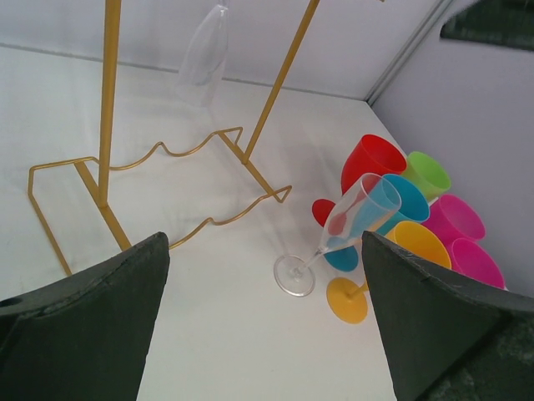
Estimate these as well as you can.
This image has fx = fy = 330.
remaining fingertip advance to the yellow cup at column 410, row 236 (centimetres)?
15.6 centimeters from the fingertips.
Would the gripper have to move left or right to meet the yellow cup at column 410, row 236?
That's right.
